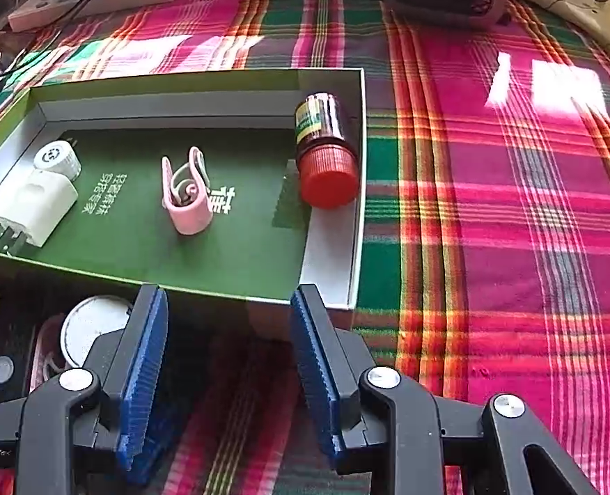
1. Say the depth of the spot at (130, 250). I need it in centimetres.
20.5 cm.
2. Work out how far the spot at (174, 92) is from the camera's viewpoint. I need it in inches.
9.9 in.
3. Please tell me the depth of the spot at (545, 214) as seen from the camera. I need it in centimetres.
20.7 cm.
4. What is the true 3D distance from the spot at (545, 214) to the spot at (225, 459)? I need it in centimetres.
19.4 cm.
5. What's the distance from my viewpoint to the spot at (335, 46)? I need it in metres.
0.317 m.
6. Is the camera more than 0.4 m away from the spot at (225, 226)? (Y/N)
N.
